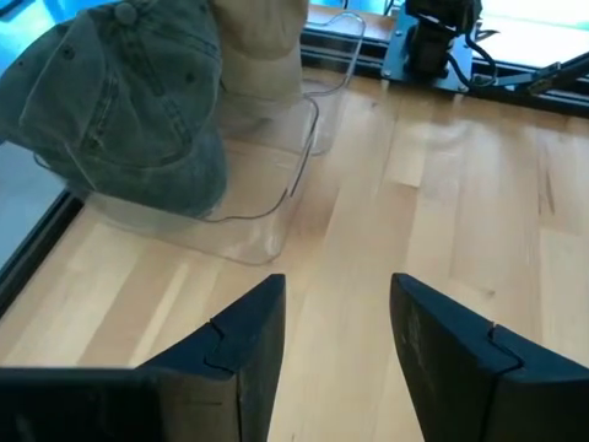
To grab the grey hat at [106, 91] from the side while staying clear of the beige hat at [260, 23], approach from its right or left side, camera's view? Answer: left
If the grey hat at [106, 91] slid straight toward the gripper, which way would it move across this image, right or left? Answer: right
